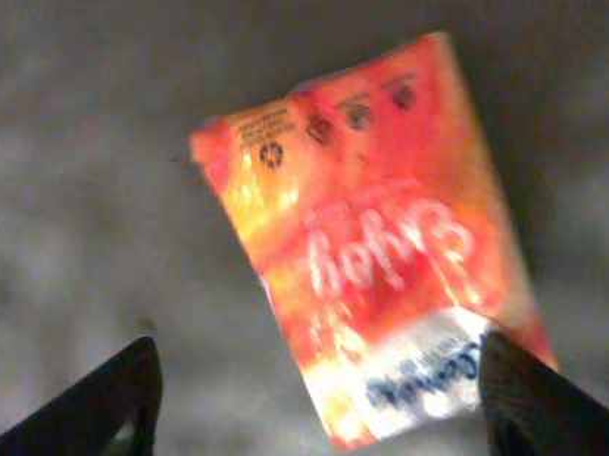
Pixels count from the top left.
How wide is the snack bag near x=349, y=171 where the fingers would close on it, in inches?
1.9 in.
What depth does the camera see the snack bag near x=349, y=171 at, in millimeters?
83 mm.
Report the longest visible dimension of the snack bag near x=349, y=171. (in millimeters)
70 mm.
